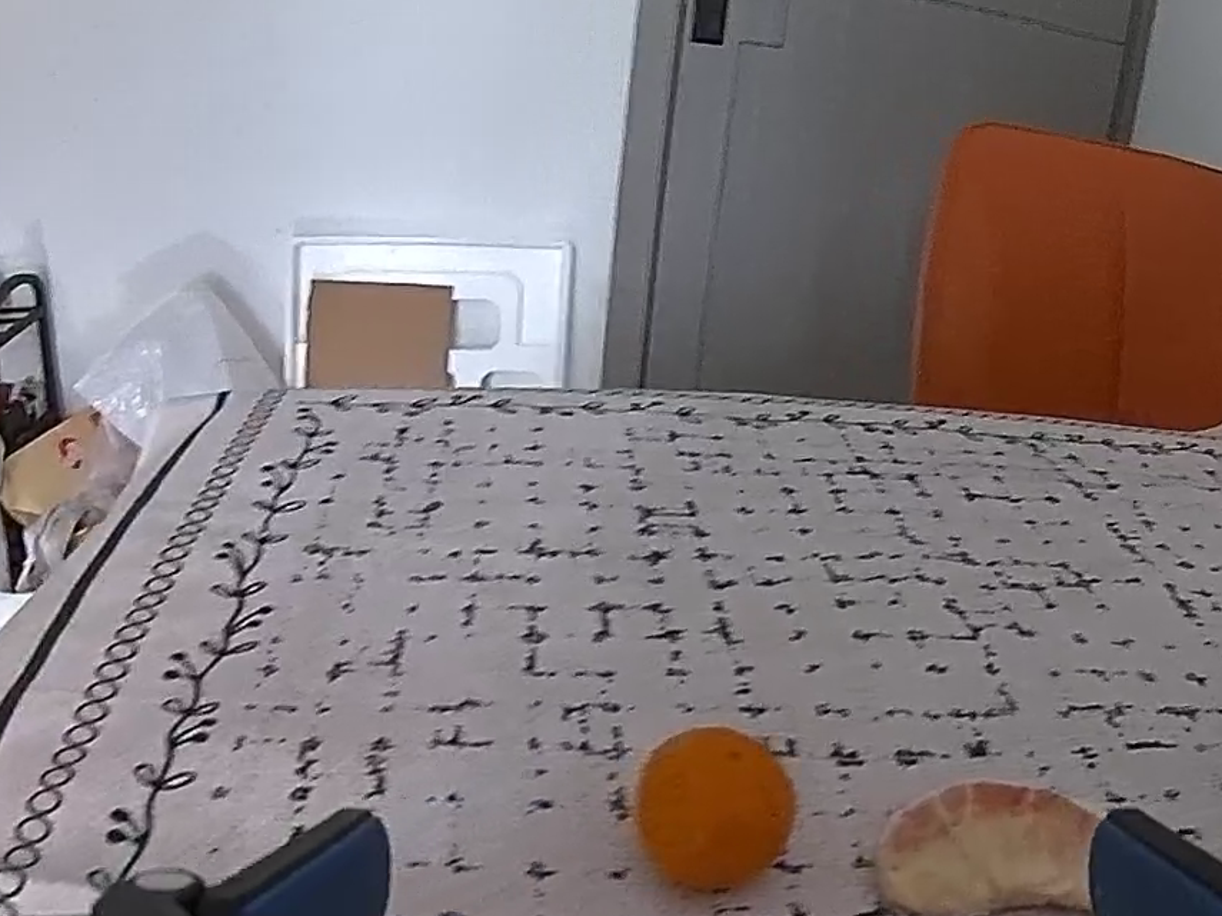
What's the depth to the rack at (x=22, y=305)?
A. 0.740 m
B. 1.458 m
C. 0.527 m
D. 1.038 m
B.

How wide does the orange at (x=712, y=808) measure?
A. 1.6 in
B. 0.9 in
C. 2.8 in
A.

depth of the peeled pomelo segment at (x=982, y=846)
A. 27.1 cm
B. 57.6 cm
A.

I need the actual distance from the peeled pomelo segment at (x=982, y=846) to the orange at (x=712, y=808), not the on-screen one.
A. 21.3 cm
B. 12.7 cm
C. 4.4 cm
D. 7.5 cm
D.

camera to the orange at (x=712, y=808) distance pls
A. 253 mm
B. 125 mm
A.

